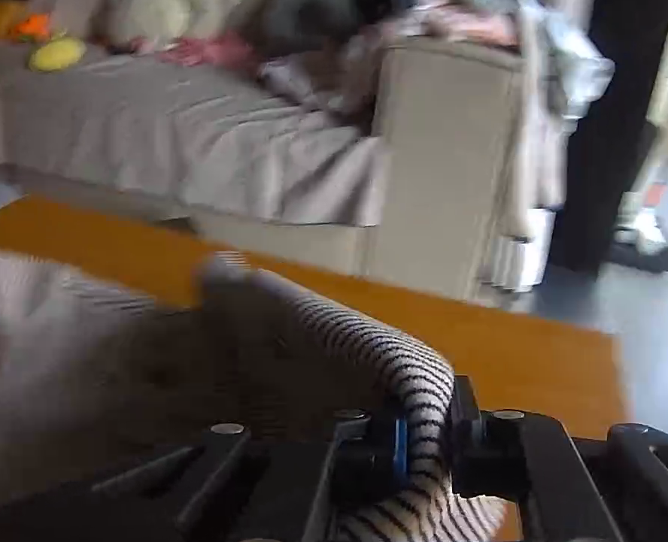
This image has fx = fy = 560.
Query: How much farther away does the surface at (149, 208) sit than the wooden table at (517, 340) in inches?
Result: Estimated 34.8 in.
Query: closest to cam between the surface at (475, 342) and the surface at (56, 155)?
Result: Looks like the surface at (475, 342).
Query: Distance, the wooden table at (517, 340) to the surface at (56, 155) in inches?
Result: Around 50.9 in.
Query: Going by depth from the camera, is the surface at (332, 287) the nearer one relative to the surface at (522, 352)?
Result: No
